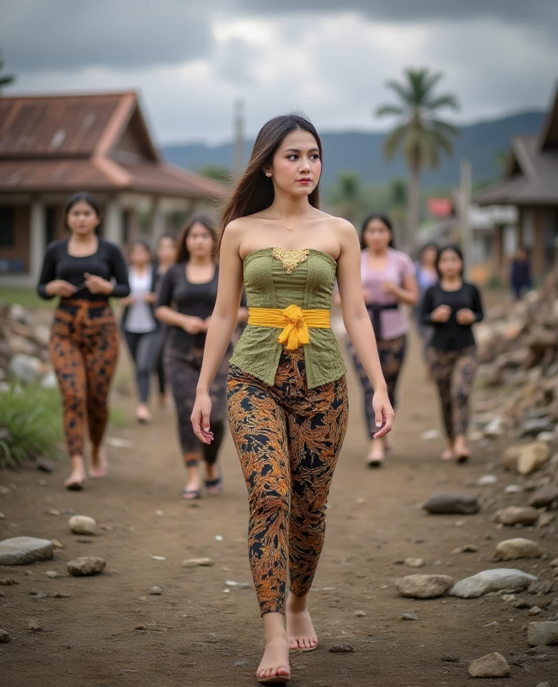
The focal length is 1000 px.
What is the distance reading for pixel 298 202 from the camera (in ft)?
14.9

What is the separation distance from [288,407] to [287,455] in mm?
248

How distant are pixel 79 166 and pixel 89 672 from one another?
29844mm

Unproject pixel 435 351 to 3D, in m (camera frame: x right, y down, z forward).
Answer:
(1.52, 0.08, 9.73)

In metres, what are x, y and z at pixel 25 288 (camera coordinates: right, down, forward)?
(-8.17, -1.76, 32.19)

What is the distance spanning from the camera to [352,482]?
30.0 ft

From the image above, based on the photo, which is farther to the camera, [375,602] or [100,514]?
[100,514]

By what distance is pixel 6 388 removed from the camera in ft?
37.0

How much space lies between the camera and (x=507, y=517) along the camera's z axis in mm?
7215

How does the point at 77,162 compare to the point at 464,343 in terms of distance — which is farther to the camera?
the point at 77,162

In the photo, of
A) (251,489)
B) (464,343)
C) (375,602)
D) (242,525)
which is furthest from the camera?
(464,343)

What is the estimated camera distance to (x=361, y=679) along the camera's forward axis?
4168mm

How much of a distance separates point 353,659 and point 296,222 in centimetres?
198

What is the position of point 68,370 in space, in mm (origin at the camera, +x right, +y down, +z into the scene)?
(-1674, 216, 7941)

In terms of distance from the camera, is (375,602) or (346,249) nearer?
(346,249)

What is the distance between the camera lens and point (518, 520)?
7152mm

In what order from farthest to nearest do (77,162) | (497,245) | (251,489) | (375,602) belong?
1. (497,245)
2. (77,162)
3. (375,602)
4. (251,489)

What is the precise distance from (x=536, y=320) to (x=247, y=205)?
42.5 feet

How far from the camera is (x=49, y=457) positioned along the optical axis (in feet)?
30.5

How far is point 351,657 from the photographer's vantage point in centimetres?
451

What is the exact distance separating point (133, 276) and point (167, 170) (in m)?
26.5

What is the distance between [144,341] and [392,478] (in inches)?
166

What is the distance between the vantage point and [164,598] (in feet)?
18.0
